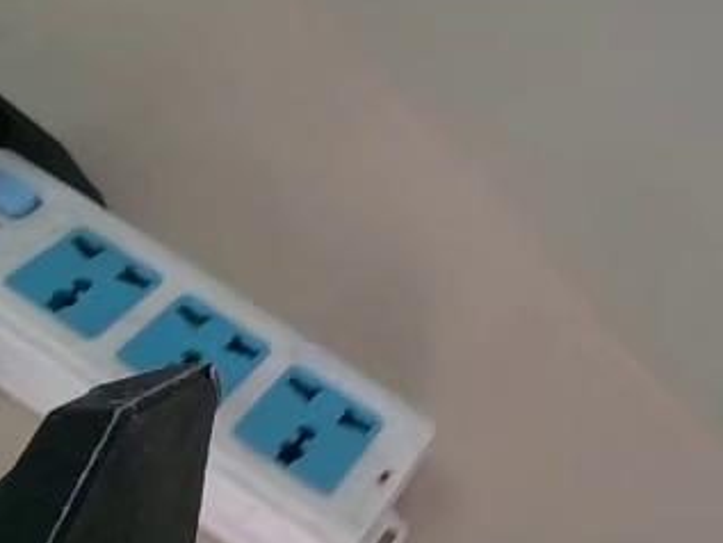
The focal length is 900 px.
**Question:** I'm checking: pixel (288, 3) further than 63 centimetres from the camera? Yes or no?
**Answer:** No

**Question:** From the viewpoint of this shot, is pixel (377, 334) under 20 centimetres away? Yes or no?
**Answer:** No

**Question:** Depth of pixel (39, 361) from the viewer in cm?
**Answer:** Looks like 27.2 centimetres.

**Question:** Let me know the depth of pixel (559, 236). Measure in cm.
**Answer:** 41.3 centimetres.

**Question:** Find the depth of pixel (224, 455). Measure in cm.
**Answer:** 26.0 centimetres.

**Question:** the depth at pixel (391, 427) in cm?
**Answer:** Looks like 28.5 centimetres.

